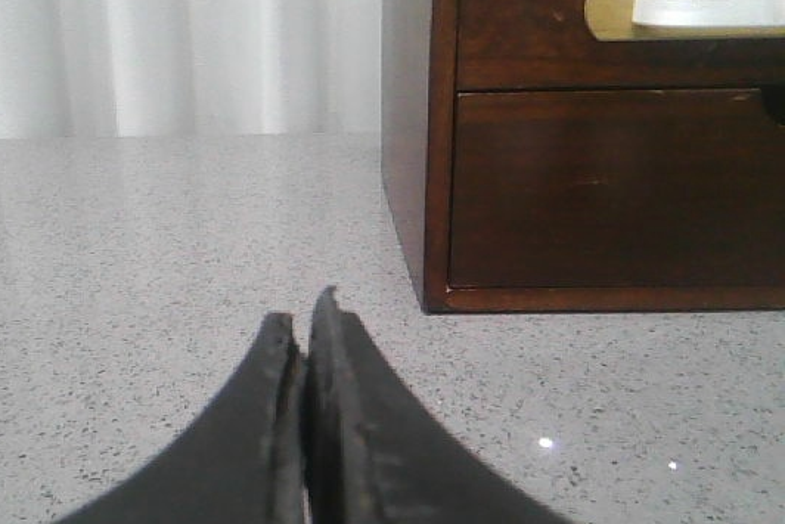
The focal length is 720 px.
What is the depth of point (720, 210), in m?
0.35
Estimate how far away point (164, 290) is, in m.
0.41
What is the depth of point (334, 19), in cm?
75.5
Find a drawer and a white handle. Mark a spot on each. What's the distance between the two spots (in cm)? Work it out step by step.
Drawer: pixel (586, 188), depth ≈ 34.7 cm
White handle: pixel (658, 9), depth ≈ 30.2 cm
Gap across the image ≈ 7.4 cm
Depth gap = 34.7 − 30.2 = 4.5 cm
Distance = √(gap across the image² + depth gap²) = √(7.4² + 4.5²) = 8.7 cm
